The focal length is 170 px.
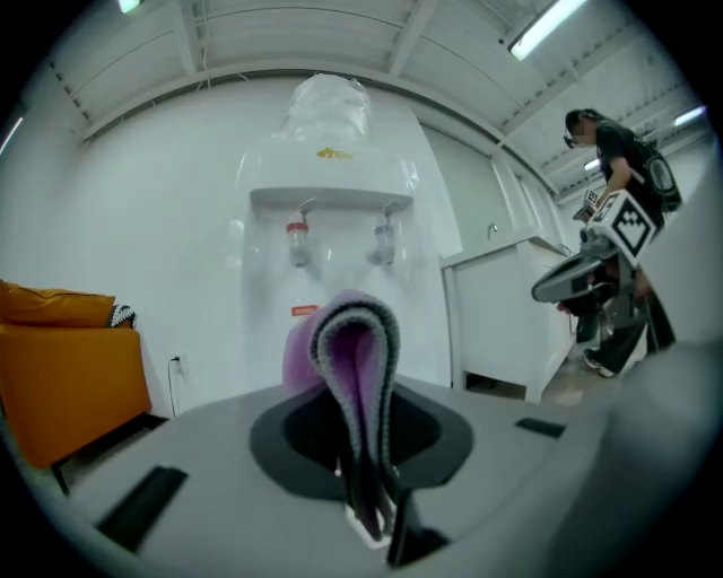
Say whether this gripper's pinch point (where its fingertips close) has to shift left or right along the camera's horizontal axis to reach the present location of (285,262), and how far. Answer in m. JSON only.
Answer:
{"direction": "left", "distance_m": 0.328}

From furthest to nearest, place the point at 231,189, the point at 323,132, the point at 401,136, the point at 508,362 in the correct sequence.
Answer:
the point at 401,136 > the point at 323,132 > the point at 231,189 > the point at 508,362

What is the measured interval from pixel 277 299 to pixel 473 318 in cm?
89.5

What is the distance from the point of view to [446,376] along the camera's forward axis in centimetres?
81.3

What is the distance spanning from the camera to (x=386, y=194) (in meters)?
0.85

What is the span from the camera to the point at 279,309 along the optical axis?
2.128ft

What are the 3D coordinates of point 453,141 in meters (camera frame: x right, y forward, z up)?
(1.119, 1.514, 1.794)

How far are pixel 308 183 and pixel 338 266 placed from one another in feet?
1.53

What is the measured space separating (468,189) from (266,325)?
6.428ft

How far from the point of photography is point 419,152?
1.04m

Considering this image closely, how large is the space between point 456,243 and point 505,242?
1.511 ft

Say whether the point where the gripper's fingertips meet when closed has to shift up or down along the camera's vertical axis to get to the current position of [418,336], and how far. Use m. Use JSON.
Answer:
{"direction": "down", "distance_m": 0.179}

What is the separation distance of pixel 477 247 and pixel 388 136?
104.2 cm

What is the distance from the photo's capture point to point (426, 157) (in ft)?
3.46

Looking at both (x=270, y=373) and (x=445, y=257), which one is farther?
(x=445, y=257)

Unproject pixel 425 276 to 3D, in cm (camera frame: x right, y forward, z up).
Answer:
(34.0, 86.2, 7.4)

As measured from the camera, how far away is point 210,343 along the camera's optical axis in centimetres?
54.7

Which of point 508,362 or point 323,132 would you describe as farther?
point 323,132

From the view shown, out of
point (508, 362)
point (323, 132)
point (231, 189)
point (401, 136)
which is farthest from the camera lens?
point (401, 136)

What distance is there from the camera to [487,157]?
176.3 centimetres

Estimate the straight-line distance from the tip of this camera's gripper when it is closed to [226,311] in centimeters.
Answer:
73.3

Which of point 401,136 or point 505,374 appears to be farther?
point 401,136

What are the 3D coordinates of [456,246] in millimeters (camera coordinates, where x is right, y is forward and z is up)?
(605, 972, 273)

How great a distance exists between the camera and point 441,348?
0.83 meters

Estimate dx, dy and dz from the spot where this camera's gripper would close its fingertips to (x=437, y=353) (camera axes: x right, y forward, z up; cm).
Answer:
(39.5, 70.8, -28.2)

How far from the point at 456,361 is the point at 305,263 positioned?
892 mm

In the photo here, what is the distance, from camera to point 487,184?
1.54 m
